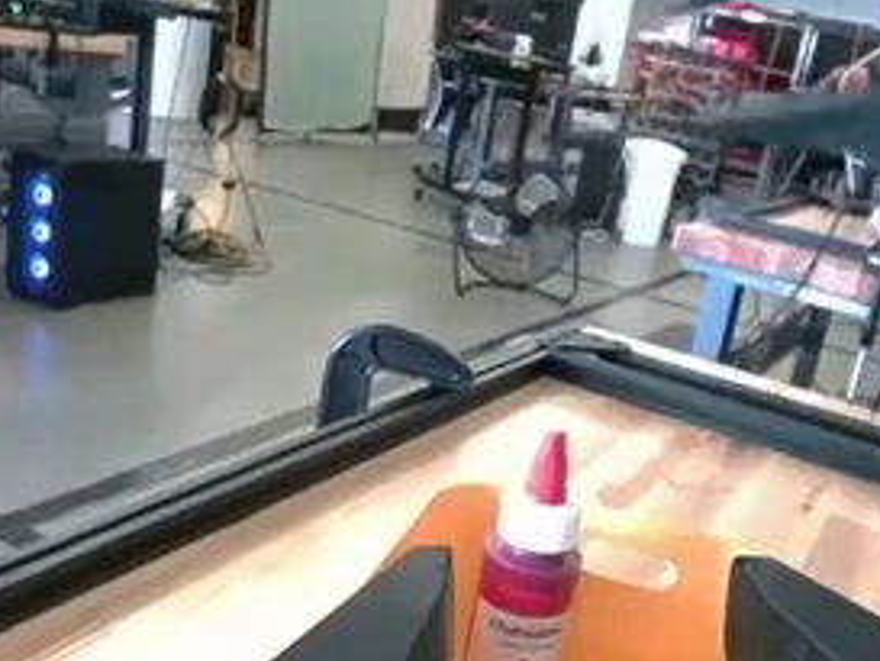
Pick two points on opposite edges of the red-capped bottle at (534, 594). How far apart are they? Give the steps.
Physical span ≈ 3.0 cm
Opposite edges: (482, 584), (567, 601)
Span in the image = sqrt((567 - 482)^2 + (601 - 584)^2) = 87 px
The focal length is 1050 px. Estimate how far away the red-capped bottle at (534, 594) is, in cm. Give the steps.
Depth = focal length * physical span / span in the image = 1050 * 3.0 / 87 = 36.2 cm
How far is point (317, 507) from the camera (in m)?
0.56
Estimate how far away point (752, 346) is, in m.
1.93
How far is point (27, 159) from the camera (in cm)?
334.5
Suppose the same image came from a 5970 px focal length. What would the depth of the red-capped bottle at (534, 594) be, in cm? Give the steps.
Depth = focal length * physical span / span in the image = 5970 * 3.0 / 87 = 205.9 cm
